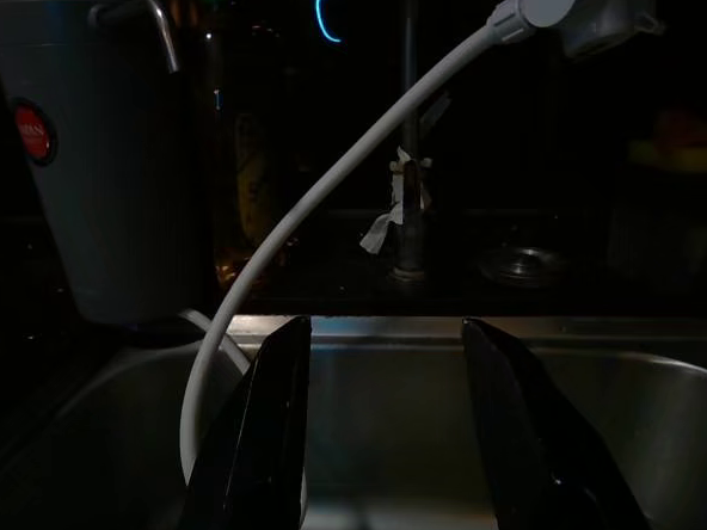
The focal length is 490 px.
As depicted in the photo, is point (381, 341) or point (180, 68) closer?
point (180, 68)

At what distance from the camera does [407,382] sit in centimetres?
41.2

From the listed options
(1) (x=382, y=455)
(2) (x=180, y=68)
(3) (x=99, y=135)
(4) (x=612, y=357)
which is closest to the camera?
(2) (x=180, y=68)

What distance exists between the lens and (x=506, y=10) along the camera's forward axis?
0.232 metres

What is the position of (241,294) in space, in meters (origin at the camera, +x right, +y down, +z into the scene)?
(-0.073, 0.019, 0.315)

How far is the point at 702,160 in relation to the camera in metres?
0.361

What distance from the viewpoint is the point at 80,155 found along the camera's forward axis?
1.095 feet

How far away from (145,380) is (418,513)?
0.271 meters

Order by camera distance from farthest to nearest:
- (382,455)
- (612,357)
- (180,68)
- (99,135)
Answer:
(382,455)
(612,357)
(99,135)
(180,68)

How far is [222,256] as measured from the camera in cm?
42.9

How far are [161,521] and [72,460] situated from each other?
117mm

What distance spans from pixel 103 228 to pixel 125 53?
127 mm

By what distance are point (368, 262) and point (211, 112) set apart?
0.654ft

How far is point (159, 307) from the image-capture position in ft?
1.311

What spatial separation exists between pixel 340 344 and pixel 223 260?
0.128 metres

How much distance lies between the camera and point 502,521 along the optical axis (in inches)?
3.11

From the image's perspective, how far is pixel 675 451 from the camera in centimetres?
37.3

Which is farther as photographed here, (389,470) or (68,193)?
(389,470)

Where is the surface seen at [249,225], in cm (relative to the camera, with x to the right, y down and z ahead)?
(-9.2, -3.5, 42.2)

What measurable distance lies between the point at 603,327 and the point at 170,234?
36.2 centimetres

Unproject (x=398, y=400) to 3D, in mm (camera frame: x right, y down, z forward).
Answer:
(38, 116, 418)

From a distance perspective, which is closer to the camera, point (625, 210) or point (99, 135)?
point (99, 135)

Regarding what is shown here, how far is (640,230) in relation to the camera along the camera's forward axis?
409 mm
